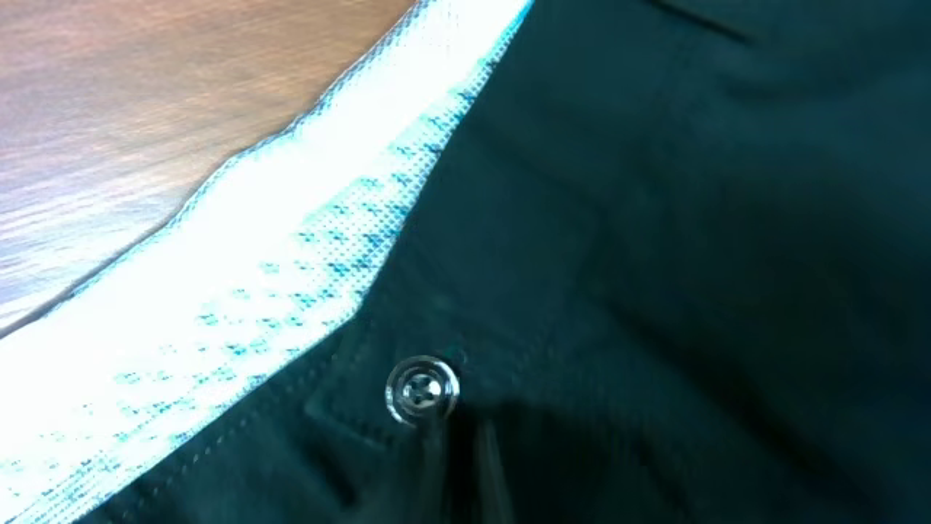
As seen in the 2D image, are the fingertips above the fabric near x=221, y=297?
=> No.
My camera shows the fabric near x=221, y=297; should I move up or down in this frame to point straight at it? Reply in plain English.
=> Per the wrist feed, pointing the jaws at the fabric near x=221, y=297 needs a move up.
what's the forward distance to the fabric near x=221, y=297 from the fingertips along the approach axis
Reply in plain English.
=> For the fingertips to be even with the fabric near x=221, y=297, the arm must advance 2.5 centimetres.
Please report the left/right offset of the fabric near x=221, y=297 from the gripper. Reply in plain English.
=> The lateral offset of the fabric near x=221, y=297 from the gripper fingertips is 5.7 centimetres left.
